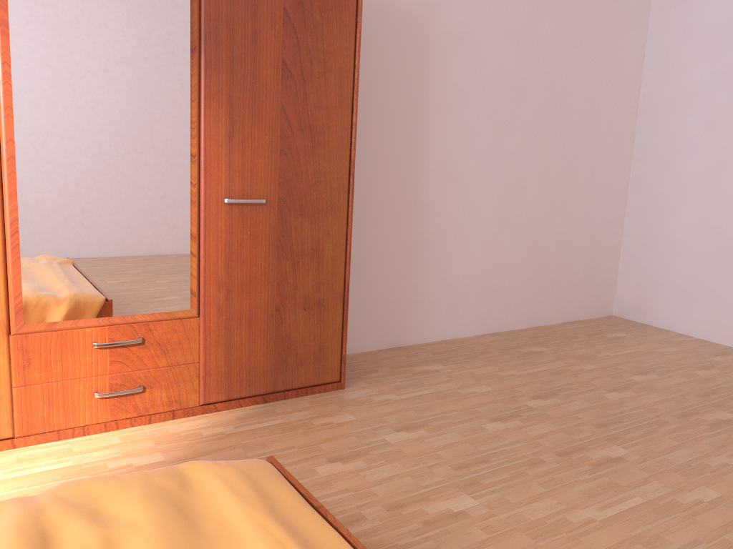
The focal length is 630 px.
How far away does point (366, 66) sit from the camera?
3340mm

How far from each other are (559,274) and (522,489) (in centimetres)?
254

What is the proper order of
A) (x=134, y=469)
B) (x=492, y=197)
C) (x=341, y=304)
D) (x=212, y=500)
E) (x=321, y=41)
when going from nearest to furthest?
(x=212, y=500), (x=134, y=469), (x=321, y=41), (x=341, y=304), (x=492, y=197)

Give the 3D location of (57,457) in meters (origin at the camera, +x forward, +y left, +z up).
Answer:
(2.26, 1.10, -0.65)

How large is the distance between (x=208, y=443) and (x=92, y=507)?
108cm

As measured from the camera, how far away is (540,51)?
13.1 feet

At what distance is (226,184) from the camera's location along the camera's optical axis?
8.40 ft

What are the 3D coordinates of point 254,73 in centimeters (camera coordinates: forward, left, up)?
(254, 45, 81)

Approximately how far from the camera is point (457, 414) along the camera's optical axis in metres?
2.83

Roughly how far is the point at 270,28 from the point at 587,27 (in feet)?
8.37

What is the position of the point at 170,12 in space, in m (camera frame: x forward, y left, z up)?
(2.32, 0.72, 0.96)

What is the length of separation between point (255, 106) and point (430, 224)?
151cm

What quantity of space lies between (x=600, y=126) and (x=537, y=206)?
793mm

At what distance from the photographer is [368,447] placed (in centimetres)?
246

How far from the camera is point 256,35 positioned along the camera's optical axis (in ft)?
8.27

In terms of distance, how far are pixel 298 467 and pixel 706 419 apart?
1915 mm

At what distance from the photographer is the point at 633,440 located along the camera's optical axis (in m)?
2.65

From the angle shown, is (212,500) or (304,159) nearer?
(212,500)

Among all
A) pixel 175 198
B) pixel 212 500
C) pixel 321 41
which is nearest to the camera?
pixel 212 500

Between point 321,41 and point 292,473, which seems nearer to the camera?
point 292,473

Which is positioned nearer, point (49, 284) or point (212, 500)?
point (212, 500)

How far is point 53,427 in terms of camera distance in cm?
237

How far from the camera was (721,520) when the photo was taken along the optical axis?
207 cm
